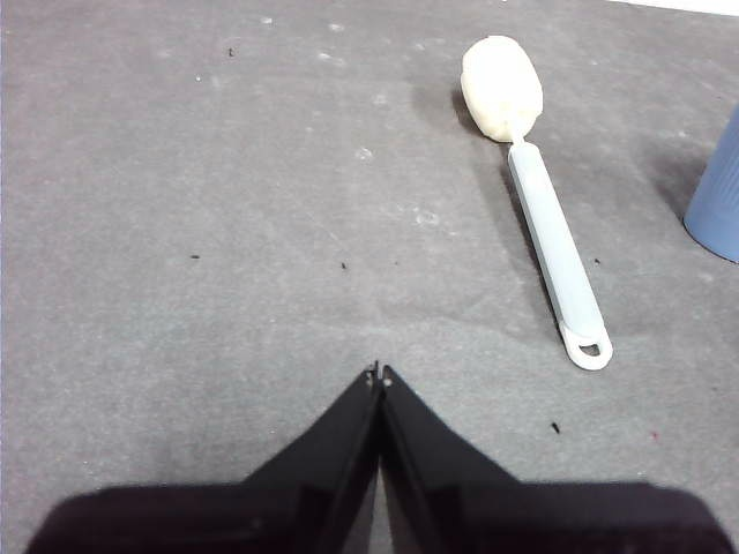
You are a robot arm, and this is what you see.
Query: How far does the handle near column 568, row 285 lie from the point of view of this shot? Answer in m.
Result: Somewhere near 0.263 meters.
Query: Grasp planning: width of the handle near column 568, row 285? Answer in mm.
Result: About 20 millimeters, judging by the image.
